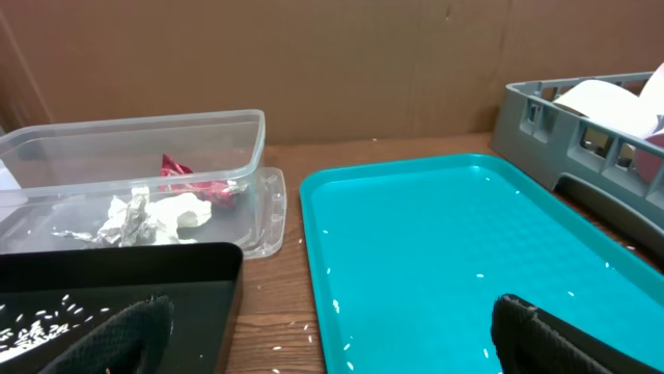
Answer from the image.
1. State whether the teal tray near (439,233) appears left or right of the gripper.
The teal tray near (439,233)? right.
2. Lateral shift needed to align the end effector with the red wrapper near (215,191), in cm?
10.8 cm to the left.
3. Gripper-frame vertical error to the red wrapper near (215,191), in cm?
Shift 6.8 cm down.
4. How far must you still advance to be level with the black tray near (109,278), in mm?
Approx. 180 mm.
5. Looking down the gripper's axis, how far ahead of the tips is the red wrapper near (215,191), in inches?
About 8.1 in along the axis.
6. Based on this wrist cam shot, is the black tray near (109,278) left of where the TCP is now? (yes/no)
yes
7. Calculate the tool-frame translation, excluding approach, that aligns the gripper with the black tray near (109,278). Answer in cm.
Move the gripper 21.6 cm to the left and 15.0 cm down.
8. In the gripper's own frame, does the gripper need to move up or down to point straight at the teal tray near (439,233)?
In the gripper's own frame, the vertical direction toward the teal tray near (439,233) is down.
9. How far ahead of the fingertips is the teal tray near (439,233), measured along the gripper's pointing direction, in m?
0.242 m from the fingertips.
